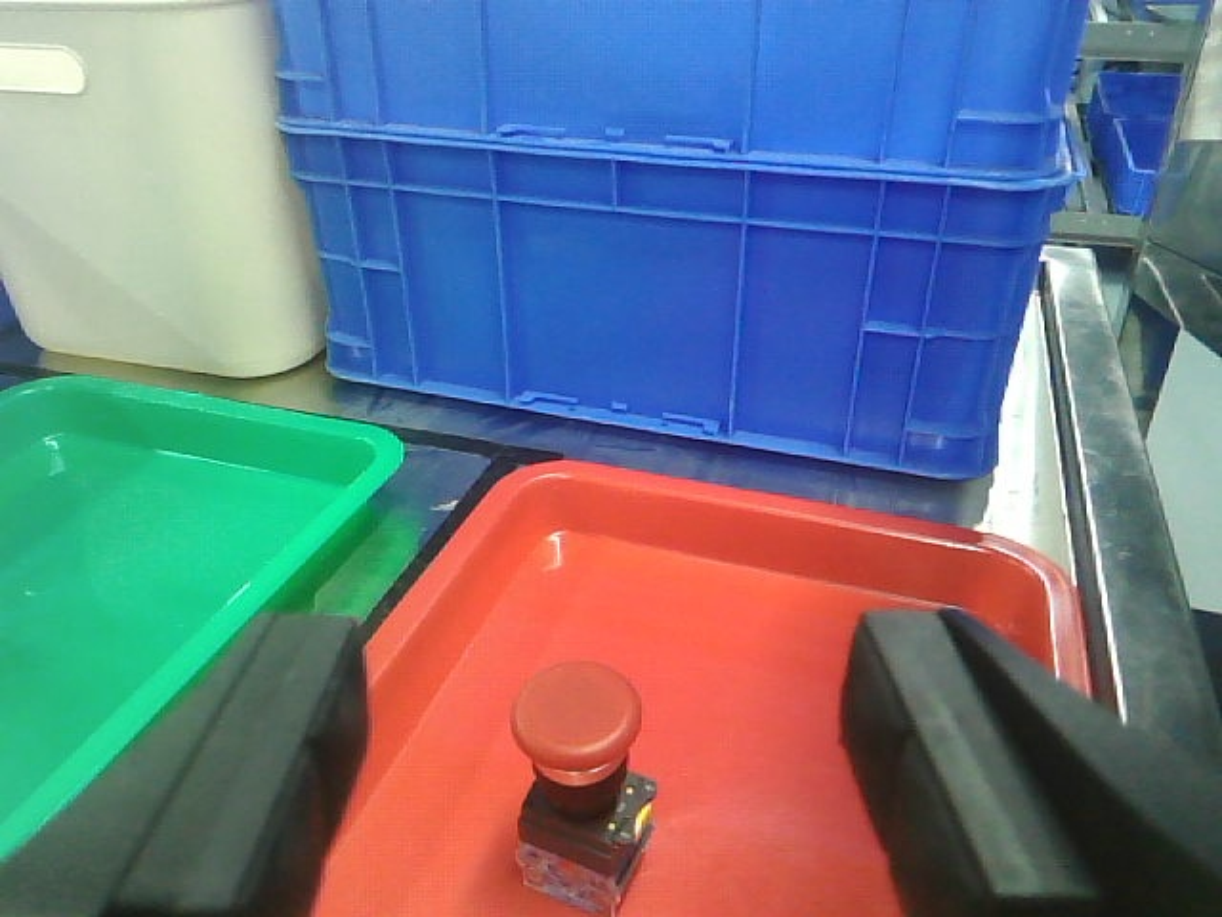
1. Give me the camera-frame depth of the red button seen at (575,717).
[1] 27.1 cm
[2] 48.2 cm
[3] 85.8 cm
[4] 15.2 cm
1
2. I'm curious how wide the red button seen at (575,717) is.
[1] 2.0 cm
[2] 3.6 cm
2
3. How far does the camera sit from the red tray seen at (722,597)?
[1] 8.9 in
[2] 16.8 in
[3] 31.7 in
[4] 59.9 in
2
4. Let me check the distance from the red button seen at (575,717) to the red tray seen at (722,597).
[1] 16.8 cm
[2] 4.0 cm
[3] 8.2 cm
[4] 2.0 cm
1
